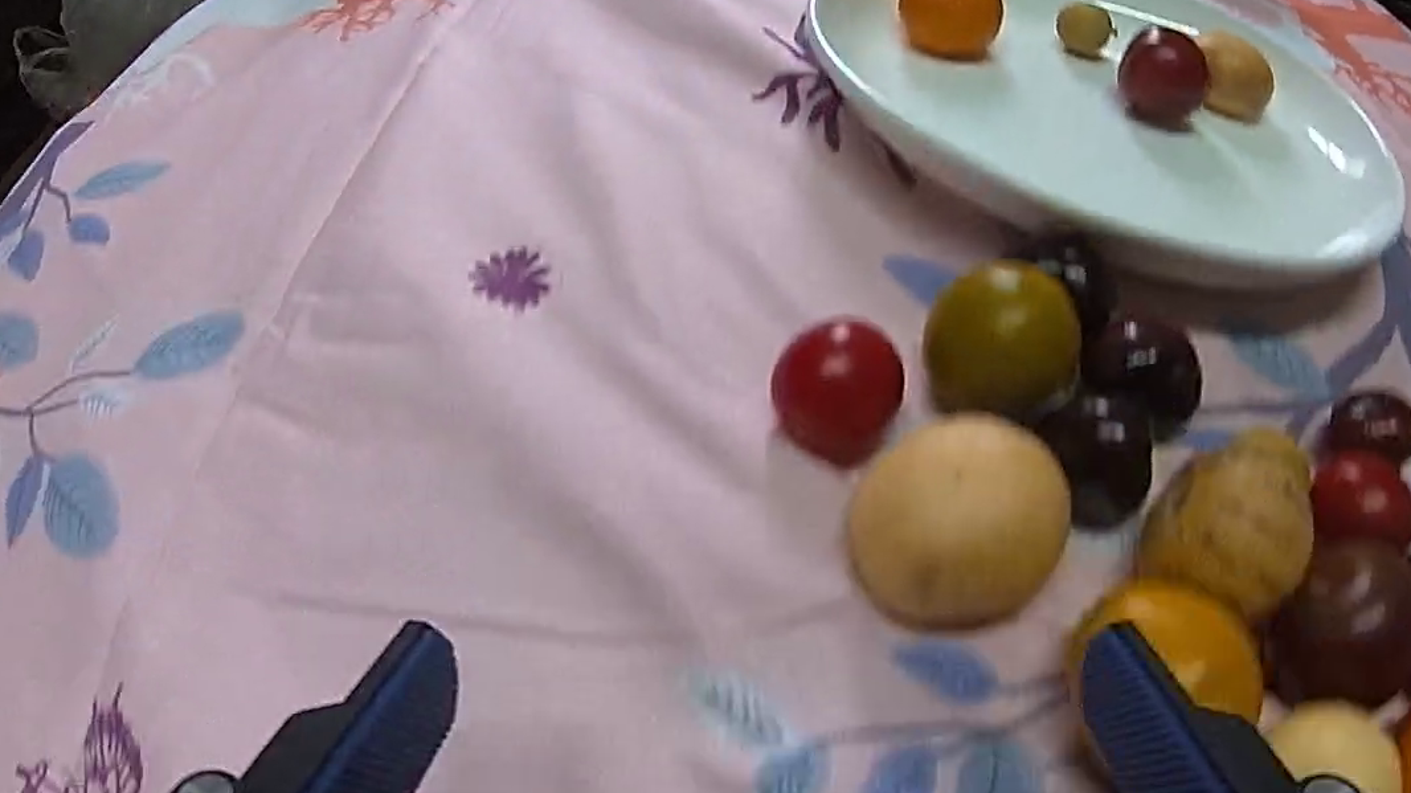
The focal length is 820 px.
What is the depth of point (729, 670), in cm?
15.7
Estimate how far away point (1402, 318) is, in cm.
23.9
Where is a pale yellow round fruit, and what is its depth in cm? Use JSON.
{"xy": [960, 518], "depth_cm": 15.0}
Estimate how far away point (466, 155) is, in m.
0.272
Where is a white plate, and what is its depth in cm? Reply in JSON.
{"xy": [1291, 201], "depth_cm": 27.0}
